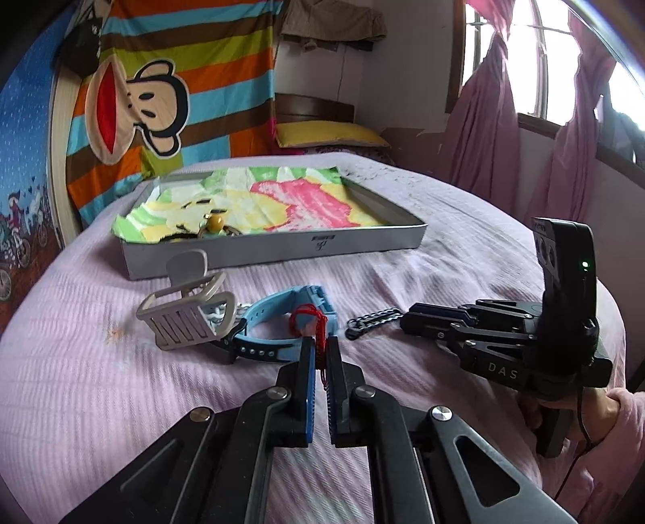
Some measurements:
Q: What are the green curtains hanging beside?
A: The curtains are pink, not green, and they hang beside a window.
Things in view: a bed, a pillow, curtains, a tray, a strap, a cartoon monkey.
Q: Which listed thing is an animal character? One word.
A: Monkey
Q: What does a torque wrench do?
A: It tightens a bolt or nut to a set amount of torque.
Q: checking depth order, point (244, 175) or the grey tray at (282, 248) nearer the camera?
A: The grey tray at (282, 248)
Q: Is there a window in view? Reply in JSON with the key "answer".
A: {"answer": "yes"}
